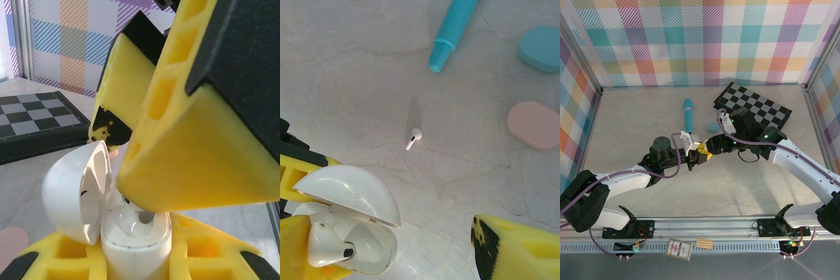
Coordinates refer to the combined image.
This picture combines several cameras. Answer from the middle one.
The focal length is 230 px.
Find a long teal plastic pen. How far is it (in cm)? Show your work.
Location: (452, 32)
Opposite edges: (439, 28), (460, 38)
Size in pixels = √((460 − 439)² + (38 − 28)²) = 23 px
Real size ≈ 3.1 cm
Distance = focal length × real size / size in pixels = 230 × 3.1 / 23 = 31.0 cm
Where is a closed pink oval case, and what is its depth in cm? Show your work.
Location: (536, 123)
Opposite edges: (527, 143), (547, 107)
Size in pixels = √((547 − 527)² + (143 − 107)²) = 41 px
Real size ≈ 4.3 cm
Distance = focal length × real size / size in pixels = 230 × 4.3 / 41 = 24.1 cm
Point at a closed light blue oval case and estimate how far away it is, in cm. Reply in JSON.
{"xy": [548, 48], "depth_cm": 25.4}
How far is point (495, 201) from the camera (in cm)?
26.6
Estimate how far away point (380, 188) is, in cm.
9.0
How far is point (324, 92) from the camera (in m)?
0.40
